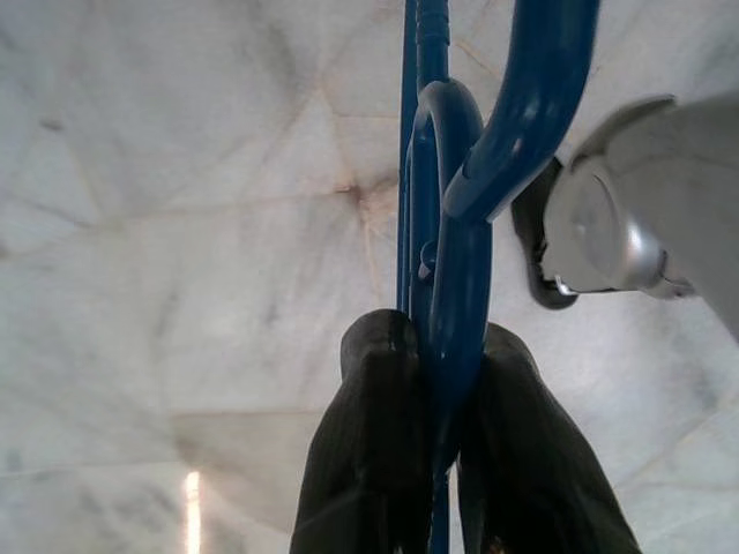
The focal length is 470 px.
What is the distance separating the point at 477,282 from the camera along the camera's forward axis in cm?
6.9

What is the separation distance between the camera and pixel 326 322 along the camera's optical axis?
2.218 feet

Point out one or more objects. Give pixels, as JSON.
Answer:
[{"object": "blue plastic hanger", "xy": [447, 238]}]

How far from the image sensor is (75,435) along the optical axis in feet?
2.747

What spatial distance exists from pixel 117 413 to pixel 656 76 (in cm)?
94.7

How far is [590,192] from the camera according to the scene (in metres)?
0.270

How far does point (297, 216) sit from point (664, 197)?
503 millimetres

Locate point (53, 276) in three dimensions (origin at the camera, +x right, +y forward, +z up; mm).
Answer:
(-545, 779, 6)

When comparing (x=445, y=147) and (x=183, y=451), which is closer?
(x=445, y=147)

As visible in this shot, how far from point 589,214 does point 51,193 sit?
79.2cm

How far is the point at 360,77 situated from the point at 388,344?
0.578 meters

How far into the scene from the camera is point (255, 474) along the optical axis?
2.526ft

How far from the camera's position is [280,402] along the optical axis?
72.2 centimetres

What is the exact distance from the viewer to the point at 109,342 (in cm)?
77.7

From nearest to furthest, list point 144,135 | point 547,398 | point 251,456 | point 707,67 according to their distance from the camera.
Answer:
1. point 547,398
2. point 707,67
3. point 144,135
4. point 251,456

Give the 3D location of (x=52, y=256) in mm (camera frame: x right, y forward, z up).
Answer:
(-540, 769, 39)

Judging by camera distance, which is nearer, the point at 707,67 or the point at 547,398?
the point at 547,398

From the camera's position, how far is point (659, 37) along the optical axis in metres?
0.535
